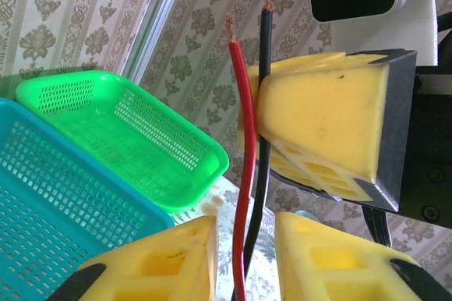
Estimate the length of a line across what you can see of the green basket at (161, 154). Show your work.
Physical size ≈ 36.4 cm
Edge pixels: (55, 75), (207, 188)
Size in the image = √((207 − 55)² + (188 − 75)²) = 189 px
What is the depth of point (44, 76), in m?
0.59
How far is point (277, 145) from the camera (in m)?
0.09
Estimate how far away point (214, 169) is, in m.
0.66
